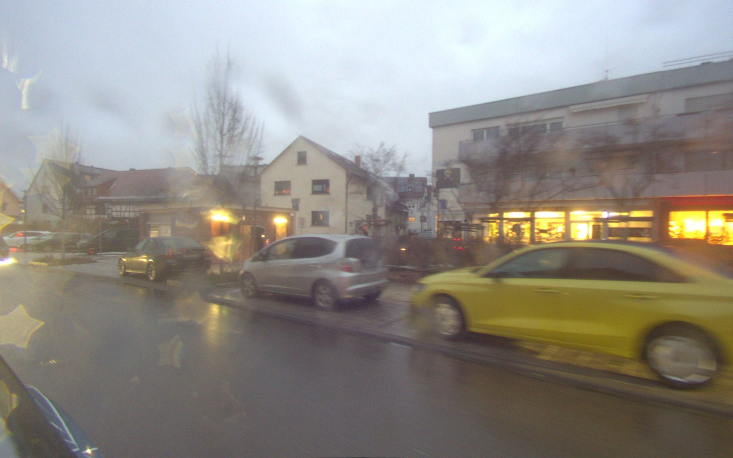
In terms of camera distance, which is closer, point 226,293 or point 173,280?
point 226,293

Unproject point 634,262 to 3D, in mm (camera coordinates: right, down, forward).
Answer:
(2939, 363, 4091)

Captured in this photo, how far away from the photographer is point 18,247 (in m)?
31.0

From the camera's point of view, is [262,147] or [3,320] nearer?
[3,320]

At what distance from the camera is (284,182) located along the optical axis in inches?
1345

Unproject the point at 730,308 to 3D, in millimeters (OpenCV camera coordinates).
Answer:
(3388, 717, 3489)

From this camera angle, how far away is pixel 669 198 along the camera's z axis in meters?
19.4

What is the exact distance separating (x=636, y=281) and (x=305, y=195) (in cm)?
3053

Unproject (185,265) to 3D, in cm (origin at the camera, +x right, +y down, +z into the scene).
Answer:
(-561, 118, 1222)

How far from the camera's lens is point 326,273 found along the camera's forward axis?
7.49m

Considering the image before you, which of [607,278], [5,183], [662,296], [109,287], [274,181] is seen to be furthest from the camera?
[5,183]

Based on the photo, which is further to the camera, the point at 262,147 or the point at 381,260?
the point at 262,147

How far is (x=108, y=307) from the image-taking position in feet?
26.7

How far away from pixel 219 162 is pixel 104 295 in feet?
15.0

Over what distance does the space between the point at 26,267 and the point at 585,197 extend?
29.5 meters

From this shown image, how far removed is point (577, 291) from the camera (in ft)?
14.1

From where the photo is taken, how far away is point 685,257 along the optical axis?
3882 millimetres

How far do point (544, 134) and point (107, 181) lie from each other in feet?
207

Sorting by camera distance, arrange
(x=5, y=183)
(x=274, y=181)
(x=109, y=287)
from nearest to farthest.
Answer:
1. (x=109, y=287)
2. (x=274, y=181)
3. (x=5, y=183)

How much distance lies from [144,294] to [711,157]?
2607 cm

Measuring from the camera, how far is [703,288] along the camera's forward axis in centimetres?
367

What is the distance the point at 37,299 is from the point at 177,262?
3.71 metres

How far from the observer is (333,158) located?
115 ft
